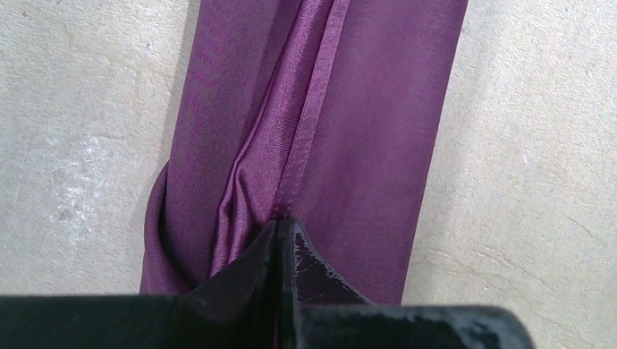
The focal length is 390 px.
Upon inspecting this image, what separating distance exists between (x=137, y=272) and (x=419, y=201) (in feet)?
0.389

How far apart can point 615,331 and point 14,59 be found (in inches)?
11.67

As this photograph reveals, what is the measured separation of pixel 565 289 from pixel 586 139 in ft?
0.244

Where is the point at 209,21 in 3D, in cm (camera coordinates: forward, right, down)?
(13.3, -3.5, -5.4)

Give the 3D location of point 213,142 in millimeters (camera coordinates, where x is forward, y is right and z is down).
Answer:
(141, -35, -12)

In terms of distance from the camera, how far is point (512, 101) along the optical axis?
16.5 cm

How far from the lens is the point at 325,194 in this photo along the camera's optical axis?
15.2 centimetres

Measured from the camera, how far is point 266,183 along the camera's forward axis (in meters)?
0.146

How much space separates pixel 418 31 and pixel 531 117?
6.7 cm

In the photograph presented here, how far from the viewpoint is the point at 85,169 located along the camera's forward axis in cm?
14.0

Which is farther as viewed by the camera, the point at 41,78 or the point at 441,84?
the point at 441,84

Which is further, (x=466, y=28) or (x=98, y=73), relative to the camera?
(x=466, y=28)

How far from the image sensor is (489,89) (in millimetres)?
162

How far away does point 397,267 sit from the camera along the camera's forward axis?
0.167m

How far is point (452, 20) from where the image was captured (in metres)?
0.149

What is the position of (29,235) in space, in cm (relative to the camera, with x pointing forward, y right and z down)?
(14.1, -10.4, 2.3)

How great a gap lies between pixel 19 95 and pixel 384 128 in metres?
0.134

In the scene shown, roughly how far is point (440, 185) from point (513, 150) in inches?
1.47

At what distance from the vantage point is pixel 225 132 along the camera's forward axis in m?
0.141

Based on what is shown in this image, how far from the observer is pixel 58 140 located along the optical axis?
0.449 feet
